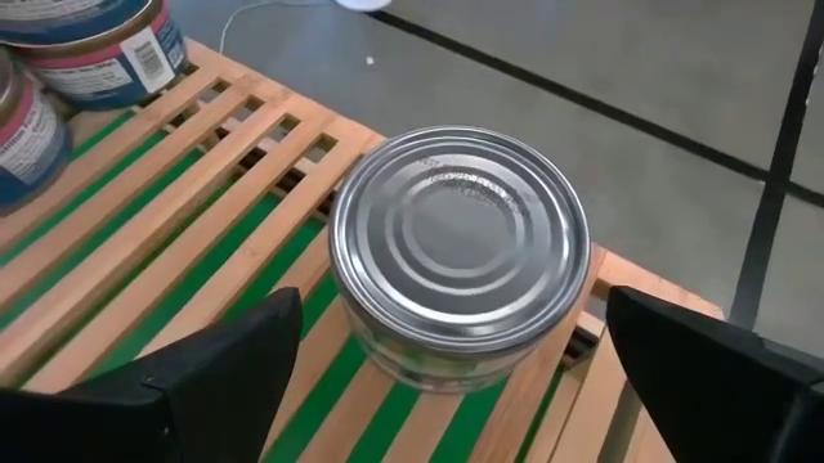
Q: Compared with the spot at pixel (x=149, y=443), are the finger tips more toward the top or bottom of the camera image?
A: Top
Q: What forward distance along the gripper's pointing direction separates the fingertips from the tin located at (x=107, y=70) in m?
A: 0.133 meters
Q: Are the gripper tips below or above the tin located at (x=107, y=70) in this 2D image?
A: Below
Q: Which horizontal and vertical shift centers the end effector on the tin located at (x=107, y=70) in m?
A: Left by 0.172 meters; up by 0.060 meters
